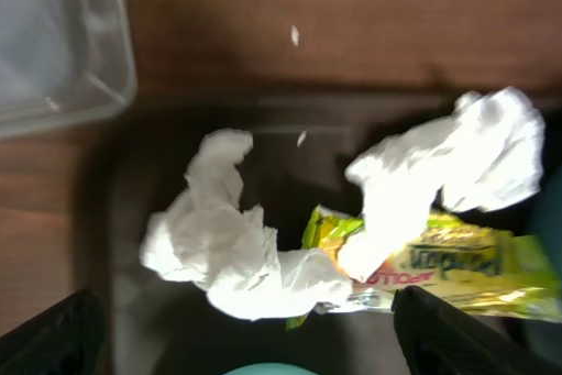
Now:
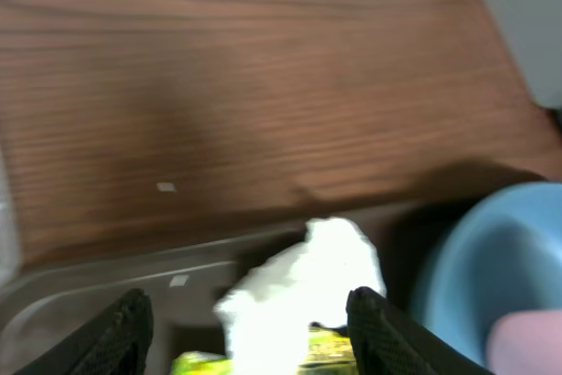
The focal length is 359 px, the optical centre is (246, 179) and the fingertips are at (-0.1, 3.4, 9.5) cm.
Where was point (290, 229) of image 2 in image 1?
[426, 105]
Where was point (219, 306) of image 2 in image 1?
[349, 168]
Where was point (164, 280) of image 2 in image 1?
[289, 135]
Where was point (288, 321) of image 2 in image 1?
[423, 195]
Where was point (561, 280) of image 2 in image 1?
out of view
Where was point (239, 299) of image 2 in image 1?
[373, 164]
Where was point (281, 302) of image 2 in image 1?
[423, 172]
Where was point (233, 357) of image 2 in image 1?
[364, 219]
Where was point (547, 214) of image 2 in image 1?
out of view
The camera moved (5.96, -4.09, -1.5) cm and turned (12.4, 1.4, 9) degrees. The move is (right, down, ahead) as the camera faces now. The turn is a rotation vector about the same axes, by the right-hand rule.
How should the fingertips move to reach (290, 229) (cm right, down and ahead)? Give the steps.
In image 1: (426, 105)
Lens distortion: small
Corrected for the turn = (426, 105) rotated by (-12.4, -1.4, -9) degrees = (403, 158)
Disparity in x = 403 - 290 = 113 px
Pixels from centre = 403 - 246 = 157 px
Depth = (focal length · move right - pixels from centre · move ahead) / disparity = (359 · 5.96 - 157 · (-1.5)) / 113 = (2139.64 - (-235.5)) / 113 = 2375.14 / 113 = 21.0 cm
Right of the camera = (x - centre x) · depth / focal length = (290 - 246) · 21.0 / 359 = 2.6 cm
Down from the camera = (y - centre y) · depth / focal length = (229 - 179) · 21.0 / 359 = 2.9 cm
Offset = (right, down, depth) - fingertips = (2.6, 2.9, 21.0) - (-0.1, 3.4, 9.5) = (2.7, -0.5, 11.5) cm
Between the fingers? no
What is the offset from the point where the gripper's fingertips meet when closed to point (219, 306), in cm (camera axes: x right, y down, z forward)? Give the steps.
In image 1: (349, 168)
Lens distortion: small
Corrected for the turn = (349, 168) rotated by (-12.4, -1.4, -9) degrees = (344, 230)
Disparity in x = 344 - 219 = 125 px
Pixels from centre = 344 - 246 = 98 px
Depth = (focal length · move right - pixels from centre · move ahead) / disparity = (359 · 5.96 - 98 · (-1.5)) / 125 = (2139.64 - (-147)) / 125 = 2286.64 / 125 = 18.3 cm
Right of the camera = (x - centre x) · depth / focal length = (219 - 246) · 18.3 / 359 = -1.4 cm
Down from the camera = (y - centre y) · depth / focal length = (306 - 179) · 18.3 / 359 = 6.5 cm
Offset = (right, down, depth) - fingertips = (-1.4, 6.5, 18.3) - (-0.1, 3.4, 9.5) = (-1.3, 3.1, 8.8) cm
Between the fingers? no
